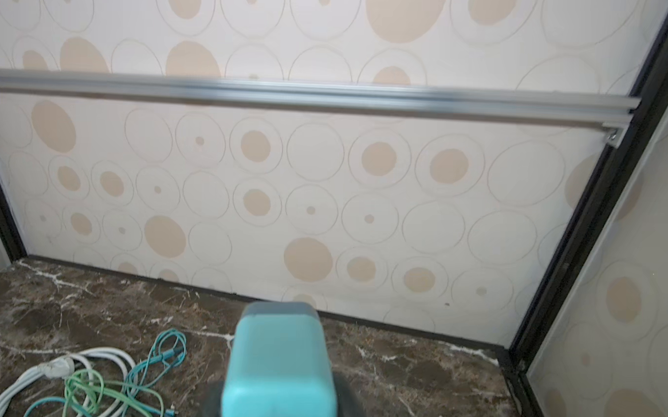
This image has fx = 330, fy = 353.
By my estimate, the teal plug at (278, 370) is 7.3 cm from the camera.
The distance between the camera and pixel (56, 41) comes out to 53.4 cm.
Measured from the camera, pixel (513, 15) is 48.4 cm away.
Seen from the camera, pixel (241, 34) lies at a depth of 51.2 cm.
